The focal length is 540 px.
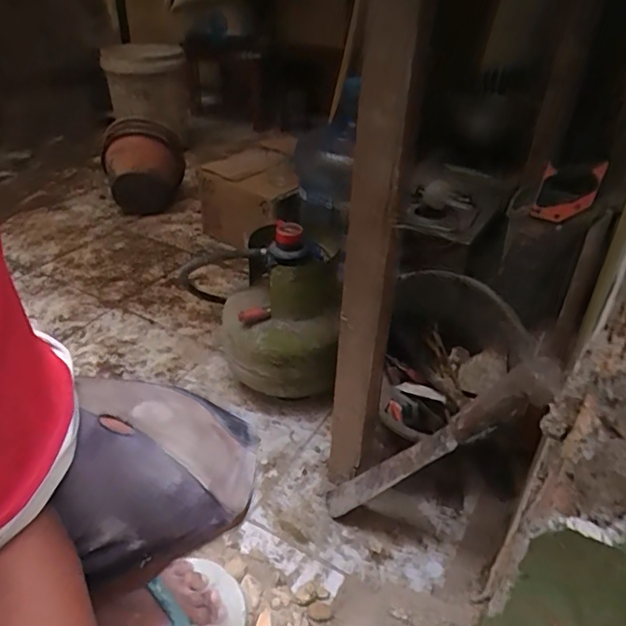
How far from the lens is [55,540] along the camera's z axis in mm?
345

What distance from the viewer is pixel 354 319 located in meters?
0.693

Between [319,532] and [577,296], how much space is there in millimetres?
749

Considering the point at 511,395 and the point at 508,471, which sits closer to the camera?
the point at 511,395

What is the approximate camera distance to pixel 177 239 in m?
1.536

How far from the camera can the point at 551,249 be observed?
1172mm

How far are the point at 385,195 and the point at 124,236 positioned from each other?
1.160 m

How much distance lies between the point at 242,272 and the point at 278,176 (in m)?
0.265

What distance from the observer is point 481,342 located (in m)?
0.952

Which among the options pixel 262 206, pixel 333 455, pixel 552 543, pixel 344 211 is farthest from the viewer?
pixel 262 206

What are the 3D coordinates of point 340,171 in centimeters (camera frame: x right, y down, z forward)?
(5.4, -27.8, 105.7)

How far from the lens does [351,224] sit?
66.6cm

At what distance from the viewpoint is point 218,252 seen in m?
1.483

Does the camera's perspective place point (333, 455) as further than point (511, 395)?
Yes

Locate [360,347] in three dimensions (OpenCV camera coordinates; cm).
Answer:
(6.3, 4.6, 71.3)

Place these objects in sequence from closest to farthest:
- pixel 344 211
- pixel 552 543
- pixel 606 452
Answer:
1. pixel 606 452
2. pixel 552 543
3. pixel 344 211

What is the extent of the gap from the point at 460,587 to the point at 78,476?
61.4cm

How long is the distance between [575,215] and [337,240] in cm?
49.5

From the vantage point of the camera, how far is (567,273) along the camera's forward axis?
45.88 inches

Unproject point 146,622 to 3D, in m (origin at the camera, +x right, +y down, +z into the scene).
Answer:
(-0.194, 0.362, 0.629)

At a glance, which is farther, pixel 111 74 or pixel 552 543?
pixel 111 74

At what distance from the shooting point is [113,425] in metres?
0.365

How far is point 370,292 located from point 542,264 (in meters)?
0.720
